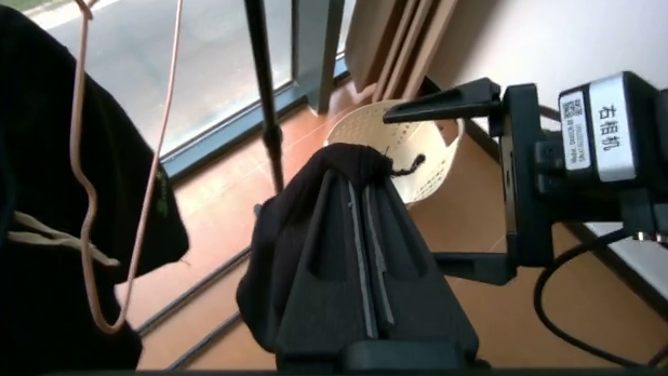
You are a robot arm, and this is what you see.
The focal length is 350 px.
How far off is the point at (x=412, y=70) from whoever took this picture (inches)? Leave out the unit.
56.7
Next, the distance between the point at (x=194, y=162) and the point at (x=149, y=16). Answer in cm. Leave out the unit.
56.9
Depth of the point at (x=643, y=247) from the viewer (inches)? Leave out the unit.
48.6
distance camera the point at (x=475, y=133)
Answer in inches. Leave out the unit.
61.9
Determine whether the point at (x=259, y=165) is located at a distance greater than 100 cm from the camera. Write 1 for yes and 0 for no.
1
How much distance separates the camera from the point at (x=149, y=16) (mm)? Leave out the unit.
1013
